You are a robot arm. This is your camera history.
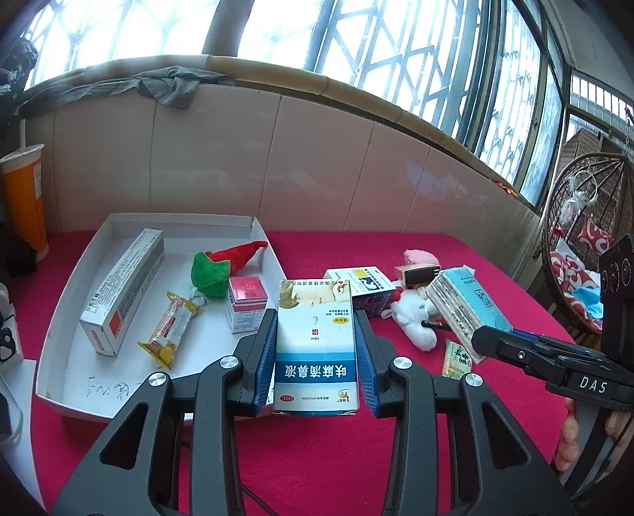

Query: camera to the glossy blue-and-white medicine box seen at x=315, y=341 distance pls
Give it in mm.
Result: 105 millimeters
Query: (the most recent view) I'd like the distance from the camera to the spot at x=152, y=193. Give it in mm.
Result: 320 millimeters
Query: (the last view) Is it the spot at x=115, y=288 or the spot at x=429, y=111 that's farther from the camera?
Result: the spot at x=429, y=111
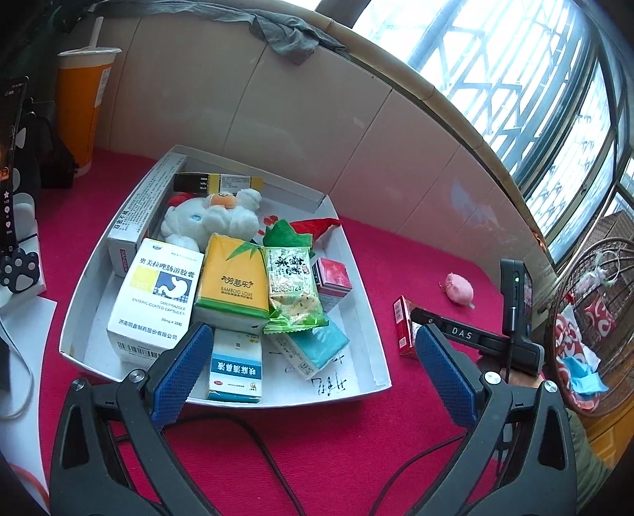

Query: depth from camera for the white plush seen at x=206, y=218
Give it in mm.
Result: 203 millimeters
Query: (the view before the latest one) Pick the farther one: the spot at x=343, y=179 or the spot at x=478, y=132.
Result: the spot at x=478, y=132
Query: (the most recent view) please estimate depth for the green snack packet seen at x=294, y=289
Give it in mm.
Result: 203 millimeters
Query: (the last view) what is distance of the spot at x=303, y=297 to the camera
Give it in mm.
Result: 200 millimeters
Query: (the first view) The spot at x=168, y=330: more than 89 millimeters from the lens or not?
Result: yes
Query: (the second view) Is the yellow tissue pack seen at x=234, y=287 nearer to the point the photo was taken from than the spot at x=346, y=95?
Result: yes
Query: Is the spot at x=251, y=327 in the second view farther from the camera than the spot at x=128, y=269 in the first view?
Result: no
